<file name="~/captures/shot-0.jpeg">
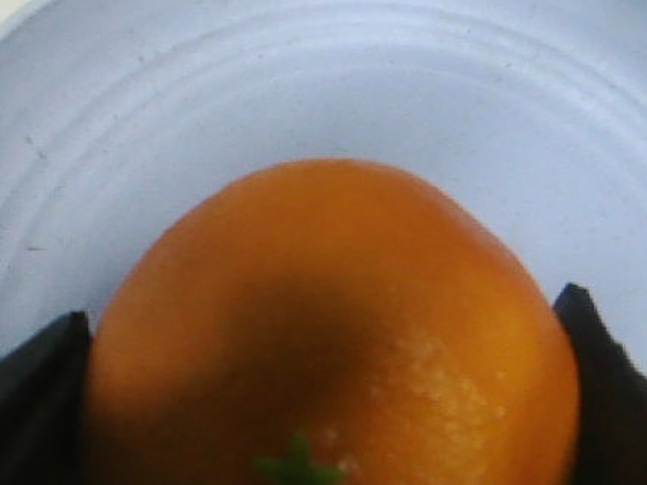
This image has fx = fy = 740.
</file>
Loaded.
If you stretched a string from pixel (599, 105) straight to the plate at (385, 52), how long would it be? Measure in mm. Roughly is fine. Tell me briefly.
~57 millimetres
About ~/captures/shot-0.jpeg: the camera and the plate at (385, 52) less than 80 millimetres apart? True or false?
false
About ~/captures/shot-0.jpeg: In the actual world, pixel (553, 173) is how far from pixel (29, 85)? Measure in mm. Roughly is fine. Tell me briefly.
128 millimetres
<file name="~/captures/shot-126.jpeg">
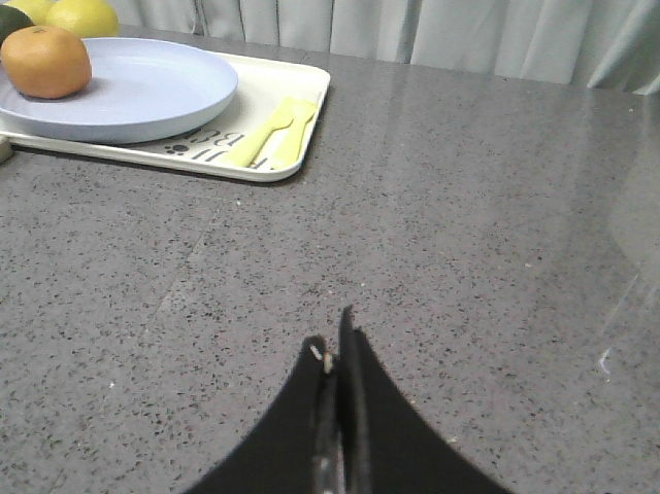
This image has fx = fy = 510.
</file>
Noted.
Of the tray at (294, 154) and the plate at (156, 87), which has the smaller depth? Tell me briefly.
It looks like the tray is nearer.
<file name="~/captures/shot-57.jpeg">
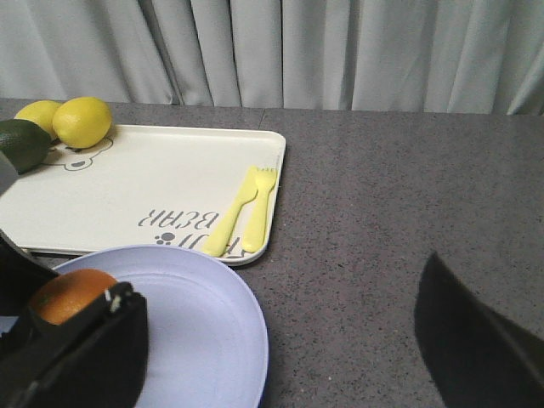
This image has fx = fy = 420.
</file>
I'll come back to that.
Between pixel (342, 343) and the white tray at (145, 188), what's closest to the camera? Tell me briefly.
Pixel (342, 343), by the look of it.
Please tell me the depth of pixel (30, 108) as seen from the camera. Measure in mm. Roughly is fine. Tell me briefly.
Close to 573 millimetres.
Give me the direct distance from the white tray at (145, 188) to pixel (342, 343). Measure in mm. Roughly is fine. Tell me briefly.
Around 302 millimetres.
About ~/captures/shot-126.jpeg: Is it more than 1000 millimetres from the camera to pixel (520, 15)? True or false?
false
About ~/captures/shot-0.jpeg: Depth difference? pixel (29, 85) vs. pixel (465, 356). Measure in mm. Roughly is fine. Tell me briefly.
It's 74 millimetres deeper.
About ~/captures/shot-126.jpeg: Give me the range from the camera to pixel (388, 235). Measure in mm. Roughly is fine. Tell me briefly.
Close to 367 millimetres.
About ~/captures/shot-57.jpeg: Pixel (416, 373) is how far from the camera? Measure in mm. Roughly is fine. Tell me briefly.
It's about 311 millimetres away.
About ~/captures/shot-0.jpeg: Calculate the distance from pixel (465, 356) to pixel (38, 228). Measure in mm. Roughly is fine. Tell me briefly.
Best guess: 116 millimetres.
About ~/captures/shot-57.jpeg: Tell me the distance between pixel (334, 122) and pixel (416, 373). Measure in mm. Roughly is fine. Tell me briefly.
~419 millimetres
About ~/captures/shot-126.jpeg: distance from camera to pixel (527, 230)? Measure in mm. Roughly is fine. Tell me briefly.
Estimated at 390 millimetres.
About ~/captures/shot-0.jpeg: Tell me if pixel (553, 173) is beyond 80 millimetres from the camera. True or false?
true
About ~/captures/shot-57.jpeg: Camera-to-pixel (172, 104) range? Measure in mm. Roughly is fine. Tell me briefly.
It's 722 millimetres away.
